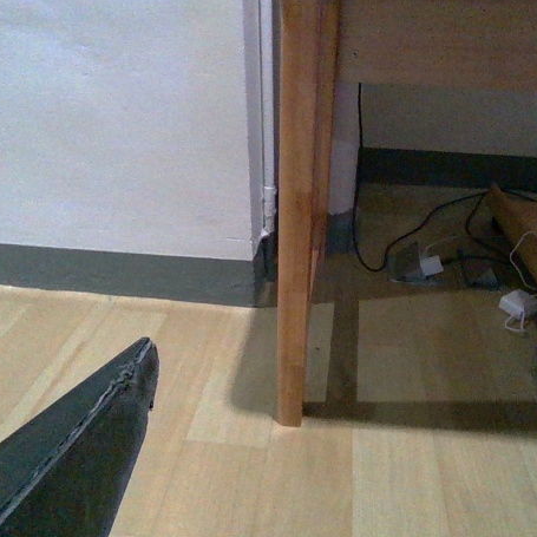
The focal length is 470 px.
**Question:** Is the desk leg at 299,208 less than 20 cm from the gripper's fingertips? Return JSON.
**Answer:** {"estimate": false}

